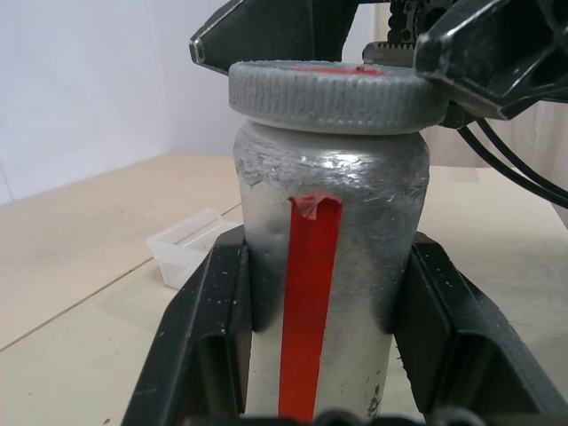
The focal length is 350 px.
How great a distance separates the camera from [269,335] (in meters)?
0.082

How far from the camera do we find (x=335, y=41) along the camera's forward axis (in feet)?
0.368

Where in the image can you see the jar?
[355,222]

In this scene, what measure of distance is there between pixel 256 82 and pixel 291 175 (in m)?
0.018

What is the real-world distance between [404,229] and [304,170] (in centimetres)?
2.4

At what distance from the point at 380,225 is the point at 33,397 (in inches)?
9.40

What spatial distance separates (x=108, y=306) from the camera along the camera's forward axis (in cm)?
28.4

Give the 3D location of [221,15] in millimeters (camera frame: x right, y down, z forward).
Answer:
(-16, -49, 86)

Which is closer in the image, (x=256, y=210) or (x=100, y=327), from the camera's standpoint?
(x=256, y=210)

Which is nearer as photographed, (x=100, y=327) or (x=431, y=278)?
(x=431, y=278)

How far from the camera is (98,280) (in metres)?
0.322

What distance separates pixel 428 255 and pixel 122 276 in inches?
12.42

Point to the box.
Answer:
[184, 248]

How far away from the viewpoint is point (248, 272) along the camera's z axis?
7.8cm

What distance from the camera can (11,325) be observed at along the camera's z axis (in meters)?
0.267

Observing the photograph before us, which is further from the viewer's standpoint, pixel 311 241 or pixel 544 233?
pixel 544 233

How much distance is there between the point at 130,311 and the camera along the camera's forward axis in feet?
0.904

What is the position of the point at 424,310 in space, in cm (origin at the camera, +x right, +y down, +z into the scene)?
(2.7, 1.9, 6.8)

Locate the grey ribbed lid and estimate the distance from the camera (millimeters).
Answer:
[336, 89], 57 millimeters

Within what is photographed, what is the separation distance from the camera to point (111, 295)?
11.70 inches
